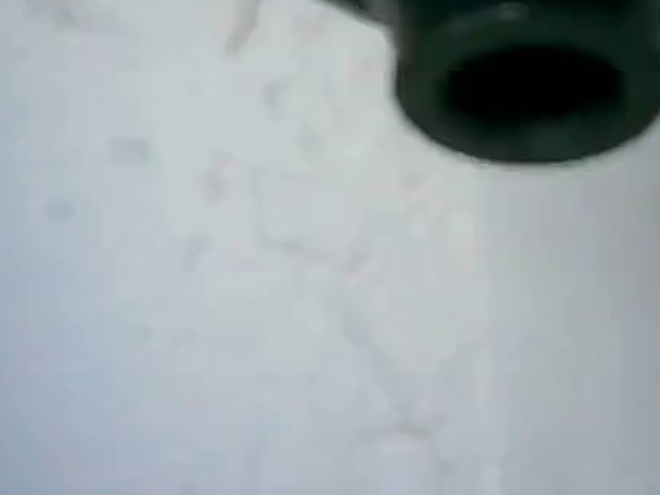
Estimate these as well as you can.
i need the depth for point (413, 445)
22.7 centimeters
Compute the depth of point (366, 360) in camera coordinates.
23.1 centimeters
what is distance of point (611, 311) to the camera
21.4 centimeters
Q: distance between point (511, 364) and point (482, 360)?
0.9 centimeters
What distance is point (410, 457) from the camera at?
22.7 centimeters
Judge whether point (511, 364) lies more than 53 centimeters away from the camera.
no
